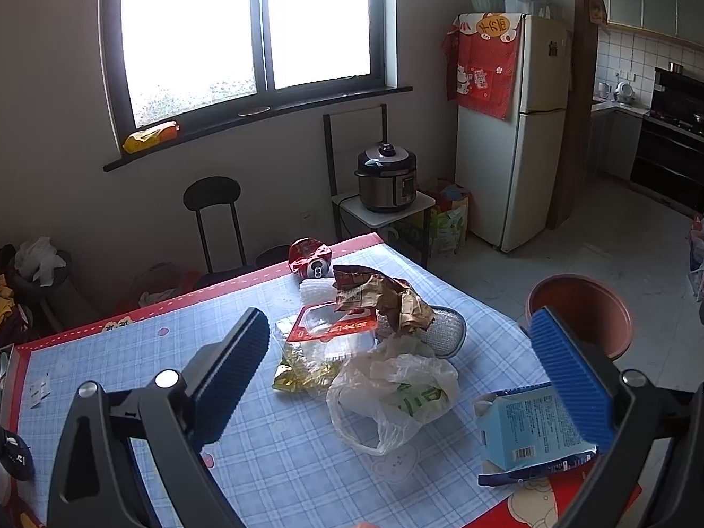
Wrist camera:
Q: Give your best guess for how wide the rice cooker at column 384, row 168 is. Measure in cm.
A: 26.0 centimeters
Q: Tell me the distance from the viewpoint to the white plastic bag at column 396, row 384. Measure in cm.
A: 40.0 centimeters
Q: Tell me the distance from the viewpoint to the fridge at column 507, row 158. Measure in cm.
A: 166.9 centimeters
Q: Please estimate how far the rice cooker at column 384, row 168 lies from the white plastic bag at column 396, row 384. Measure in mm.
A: 1088 millimeters
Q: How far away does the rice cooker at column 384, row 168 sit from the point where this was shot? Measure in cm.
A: 139.2 centimeters
